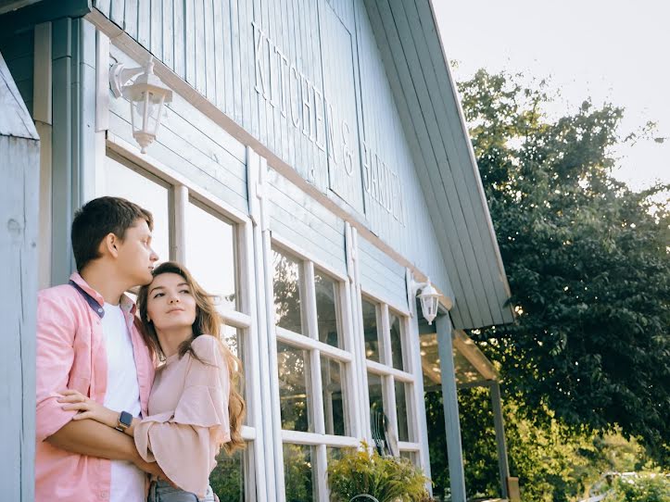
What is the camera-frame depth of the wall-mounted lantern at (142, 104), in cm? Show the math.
Opposite edges: (115, 62), (153, 142)
True size across the view ≈ 34.0 cm
Size in the image = √((153 - 115)² + (142 - 62)²) = 89 px
Focal length ≈ 860 px
Depth = focal length · true size / size in the image = 860 · 34.0 / 89 = 328.5 cm
